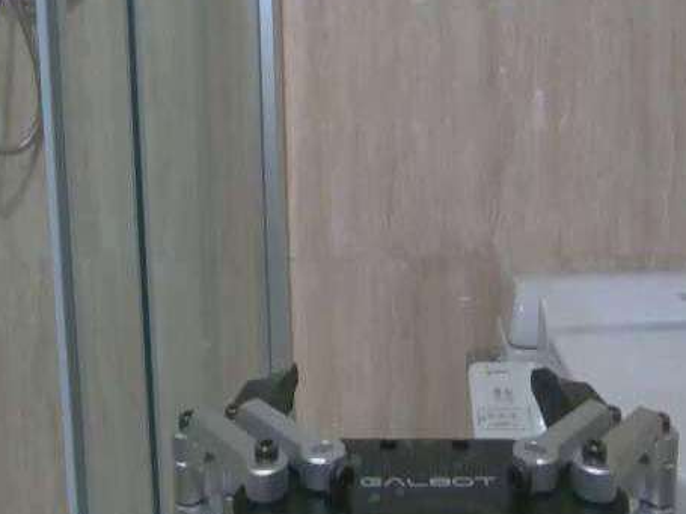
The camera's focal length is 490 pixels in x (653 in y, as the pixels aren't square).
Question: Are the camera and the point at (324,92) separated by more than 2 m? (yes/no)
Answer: No

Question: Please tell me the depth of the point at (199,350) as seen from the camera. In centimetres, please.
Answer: Somewhere near 64.6 cm.

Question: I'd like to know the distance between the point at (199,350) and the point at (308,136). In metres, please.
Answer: Around 0.328 m.

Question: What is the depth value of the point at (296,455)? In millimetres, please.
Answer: Its depth is about 125 mm.

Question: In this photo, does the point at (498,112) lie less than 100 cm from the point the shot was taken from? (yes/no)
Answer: Yes

